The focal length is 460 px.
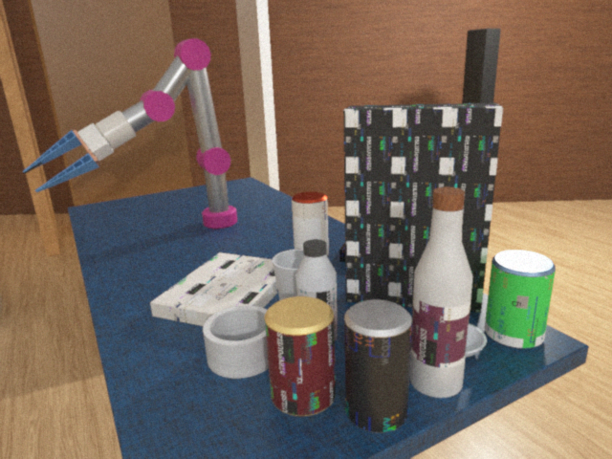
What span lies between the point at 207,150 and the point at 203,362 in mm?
550

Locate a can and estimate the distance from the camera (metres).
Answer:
[377, 364], 0.436 metres

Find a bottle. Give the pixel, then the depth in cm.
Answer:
(441, 301), 47.3 cm

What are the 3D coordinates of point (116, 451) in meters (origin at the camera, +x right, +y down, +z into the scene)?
(-0.525, 0.615, 1.270)

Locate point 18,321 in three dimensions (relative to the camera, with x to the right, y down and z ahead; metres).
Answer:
(-1.219, 0.392, 1.950)

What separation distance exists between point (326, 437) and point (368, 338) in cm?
12.3

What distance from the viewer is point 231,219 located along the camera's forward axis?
1070mm

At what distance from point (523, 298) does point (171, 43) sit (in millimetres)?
1245

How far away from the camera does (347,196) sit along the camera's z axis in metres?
0.662

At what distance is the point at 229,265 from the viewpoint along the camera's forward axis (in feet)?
2.663

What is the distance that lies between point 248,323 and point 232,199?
2.305 feet

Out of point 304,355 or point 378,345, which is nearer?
point 378,345

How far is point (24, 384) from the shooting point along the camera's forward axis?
1557 millimetres

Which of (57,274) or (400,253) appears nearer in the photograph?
(400,253)

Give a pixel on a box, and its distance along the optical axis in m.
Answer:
(403, 187), 0.639 m

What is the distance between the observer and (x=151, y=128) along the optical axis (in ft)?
4.691

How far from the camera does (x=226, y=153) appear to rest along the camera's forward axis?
40.14 inches

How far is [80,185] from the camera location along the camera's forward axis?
1.378m

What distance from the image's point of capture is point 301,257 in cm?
69.4

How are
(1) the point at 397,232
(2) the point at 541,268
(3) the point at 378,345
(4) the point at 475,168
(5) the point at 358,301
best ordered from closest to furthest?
(3) the point at 378,345, (2) the point at 541,268, (4) the point at 475,168, (1) the point at 397,232, (5) the point at 358,301
